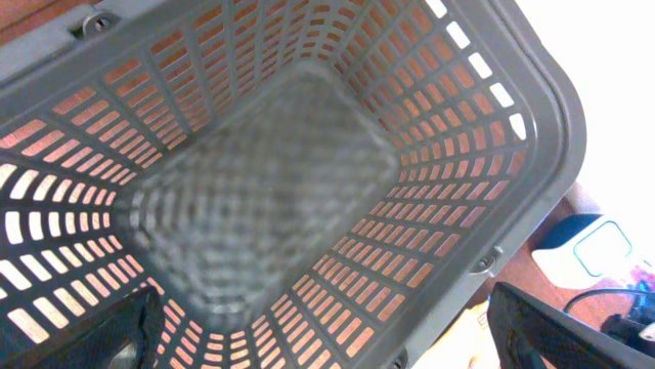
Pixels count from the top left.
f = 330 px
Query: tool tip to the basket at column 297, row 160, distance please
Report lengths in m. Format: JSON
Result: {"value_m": 0.383}
